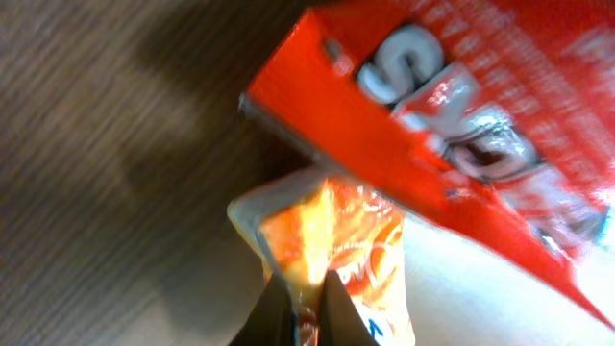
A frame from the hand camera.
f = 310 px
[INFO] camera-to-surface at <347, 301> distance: 72 mm
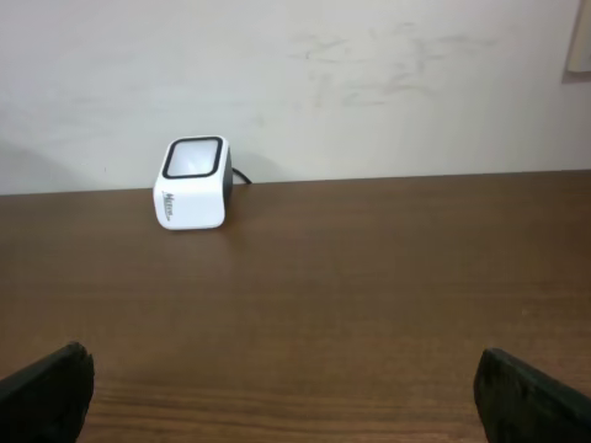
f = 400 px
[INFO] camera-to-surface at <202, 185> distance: 495 mm
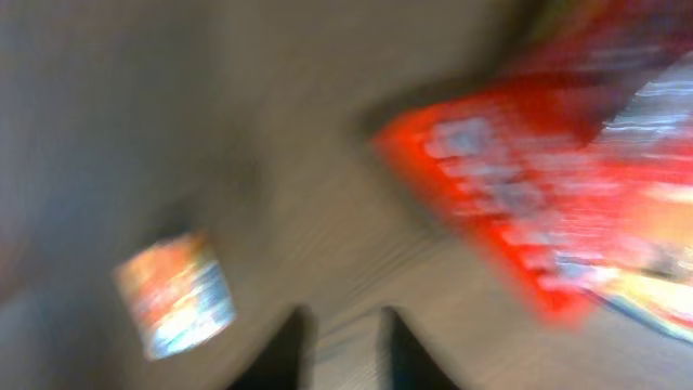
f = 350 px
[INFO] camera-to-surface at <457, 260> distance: 212 mm
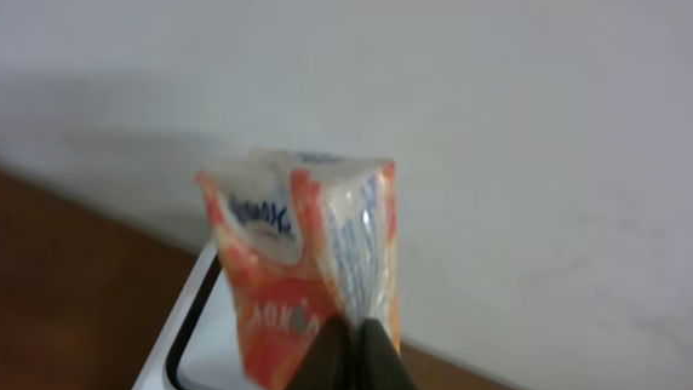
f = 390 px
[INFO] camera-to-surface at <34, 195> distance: 293 mm
